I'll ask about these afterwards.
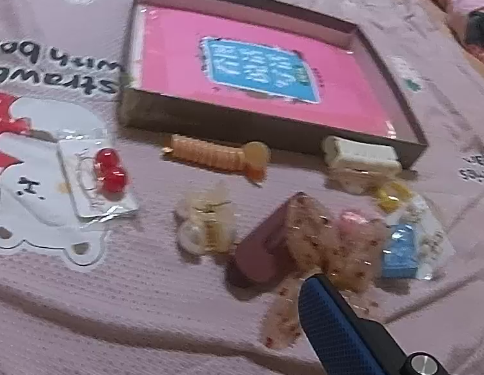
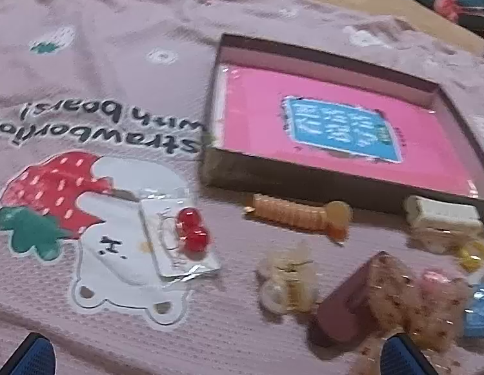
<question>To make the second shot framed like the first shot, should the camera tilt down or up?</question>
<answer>down</answer>
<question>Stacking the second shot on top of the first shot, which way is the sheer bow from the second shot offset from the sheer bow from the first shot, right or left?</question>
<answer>right</answer>
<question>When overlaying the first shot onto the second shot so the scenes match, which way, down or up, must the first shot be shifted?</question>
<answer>down</answer>
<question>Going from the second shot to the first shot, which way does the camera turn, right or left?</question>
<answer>right</answer>
